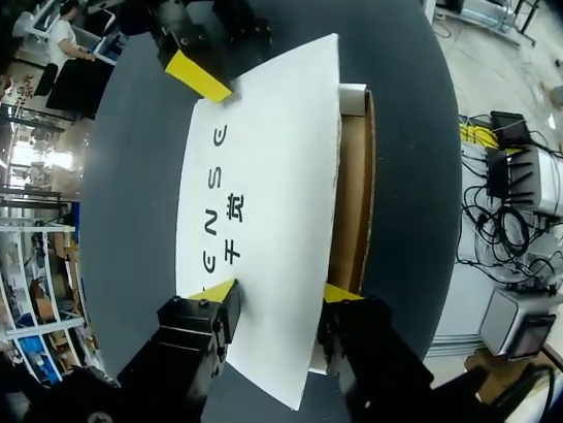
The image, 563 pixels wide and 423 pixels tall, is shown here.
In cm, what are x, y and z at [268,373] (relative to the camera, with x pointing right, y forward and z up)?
(-0.7, 11.0, -10.4)

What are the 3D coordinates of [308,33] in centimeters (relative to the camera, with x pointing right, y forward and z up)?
(3.1, 17.5, 19.1)

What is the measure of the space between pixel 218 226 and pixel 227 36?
13.1 centimetres

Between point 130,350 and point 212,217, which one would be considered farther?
point 130,350

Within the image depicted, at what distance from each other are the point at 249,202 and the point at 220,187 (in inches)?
1.15

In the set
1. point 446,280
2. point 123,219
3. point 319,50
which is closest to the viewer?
point 319,50

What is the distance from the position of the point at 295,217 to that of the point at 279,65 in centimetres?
8.6

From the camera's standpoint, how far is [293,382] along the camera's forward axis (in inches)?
3.86

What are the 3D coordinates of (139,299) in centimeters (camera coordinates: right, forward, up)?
(-21.7, 26.2, -13.8)

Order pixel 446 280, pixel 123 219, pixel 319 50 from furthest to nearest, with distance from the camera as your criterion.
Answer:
1. pixel 123 219
2. pixel 446 280
3. pixel 319 50

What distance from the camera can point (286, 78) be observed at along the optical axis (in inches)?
3.96

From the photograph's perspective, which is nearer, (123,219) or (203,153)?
(203,153)

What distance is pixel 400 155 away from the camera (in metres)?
0.146

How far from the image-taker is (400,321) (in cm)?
14.1

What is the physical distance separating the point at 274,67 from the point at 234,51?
41 millimetres

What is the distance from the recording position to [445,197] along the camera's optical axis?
5.21 inches

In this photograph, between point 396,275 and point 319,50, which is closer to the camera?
point 319,50

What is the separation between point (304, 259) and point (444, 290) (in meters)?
0.132

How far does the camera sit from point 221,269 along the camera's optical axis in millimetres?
131

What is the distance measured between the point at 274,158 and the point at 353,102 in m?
0.074

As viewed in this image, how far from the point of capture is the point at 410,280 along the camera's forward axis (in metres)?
0.141

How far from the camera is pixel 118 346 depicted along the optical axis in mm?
317

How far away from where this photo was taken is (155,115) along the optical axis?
0.257 meters
